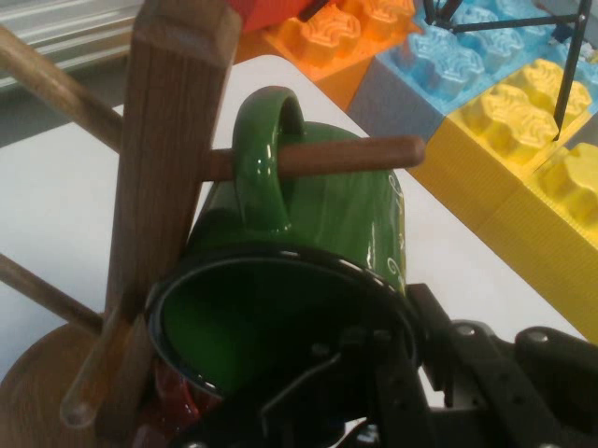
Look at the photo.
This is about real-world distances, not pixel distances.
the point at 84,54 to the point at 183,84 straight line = 576 millimetres.
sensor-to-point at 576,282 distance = 826 millimetres.
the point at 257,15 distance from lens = 739 millimetres.
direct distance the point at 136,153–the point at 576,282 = 812 millimetres.
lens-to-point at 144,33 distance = 130 millimetres.
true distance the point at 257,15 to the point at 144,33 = 650 millimetres.
